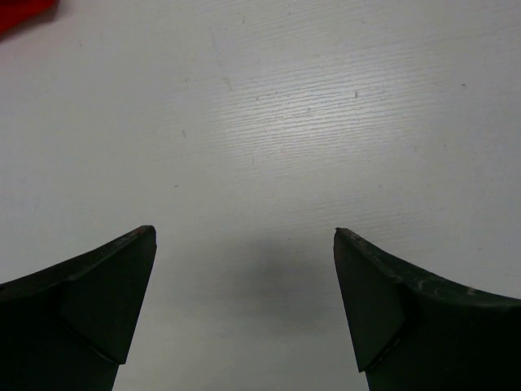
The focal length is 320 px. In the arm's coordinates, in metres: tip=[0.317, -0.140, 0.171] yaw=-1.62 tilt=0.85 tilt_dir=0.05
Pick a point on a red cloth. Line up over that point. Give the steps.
Red cloth: pixel (20, 14)
Where the gripper would land: (269, 209)
Error right in the image: about -0.247 m
Error up in the image: about 0.194 m
Image right, in the arm's axes = (cos(yaw), sin(yaw)) = (cos(-1.62), sin(-1.62)) = (-0.049, -0.999)
Image up, in the arm's axes = (-sin(yaw), cos(yaw)) = (0.999, -0.049)
Move = error right * image right + error up * image up = -0.247 * (-0.049, -0.999) + 0.194 * (0.999, -0.049) = (0.206, 0.237) m
Goal = tip + move = (0.317, -0.140) + (0.206, 0.237) = (0.523, 0.097) m
Distance to move = sqrt(0.206^2 + 0.237^2) = 0.314 m
Lined up to begin with (within 0.02 m)? 0.314 >= 0.02, so no
